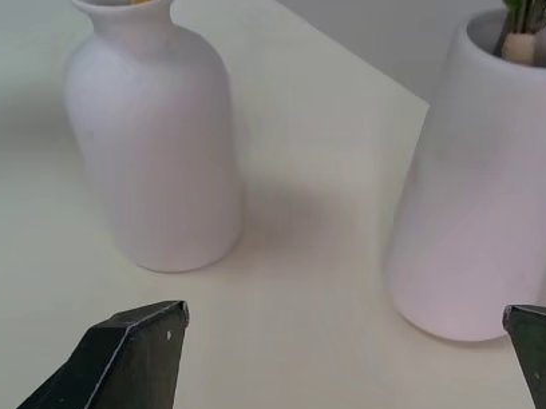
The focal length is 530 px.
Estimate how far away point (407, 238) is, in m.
0.248
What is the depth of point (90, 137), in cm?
24.2
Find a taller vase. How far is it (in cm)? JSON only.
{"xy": [145, 90], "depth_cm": 22.2}
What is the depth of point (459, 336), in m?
0.266
